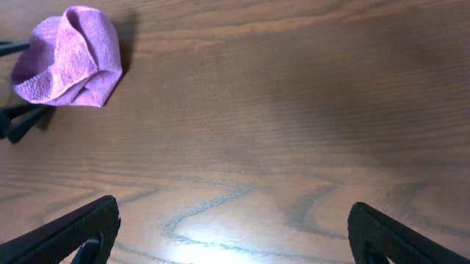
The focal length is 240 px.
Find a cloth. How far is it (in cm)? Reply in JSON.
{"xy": [67, 70], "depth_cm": 28.8}
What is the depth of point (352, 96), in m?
0.249
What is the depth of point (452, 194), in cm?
21.0
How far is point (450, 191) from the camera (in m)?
0.210
